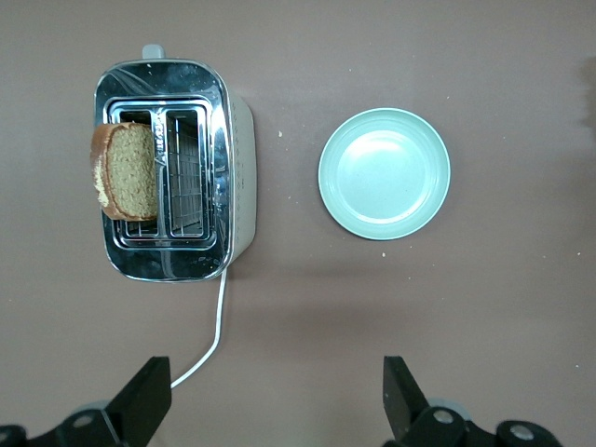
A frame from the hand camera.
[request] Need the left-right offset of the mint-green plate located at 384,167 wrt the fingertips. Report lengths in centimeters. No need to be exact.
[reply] 14 centimeters to the right.
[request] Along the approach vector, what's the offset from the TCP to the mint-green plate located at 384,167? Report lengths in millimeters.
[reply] About 409 millimeters.
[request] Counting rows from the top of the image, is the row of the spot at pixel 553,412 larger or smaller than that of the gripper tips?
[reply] Larger.
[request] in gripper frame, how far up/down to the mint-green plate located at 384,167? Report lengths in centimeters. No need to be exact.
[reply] 12 centimeters up.
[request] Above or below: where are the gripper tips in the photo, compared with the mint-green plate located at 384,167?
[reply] Below.
